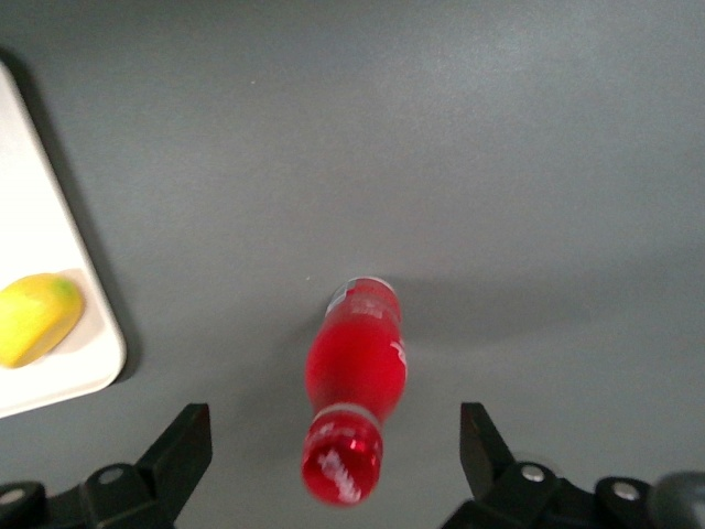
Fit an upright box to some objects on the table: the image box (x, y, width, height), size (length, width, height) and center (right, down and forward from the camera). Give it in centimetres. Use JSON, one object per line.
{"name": "red bottle", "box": [302, 278, 104, 228], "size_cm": [4.4, 3.8, 18.1], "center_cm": [0.4, 4.0, 22.2]}

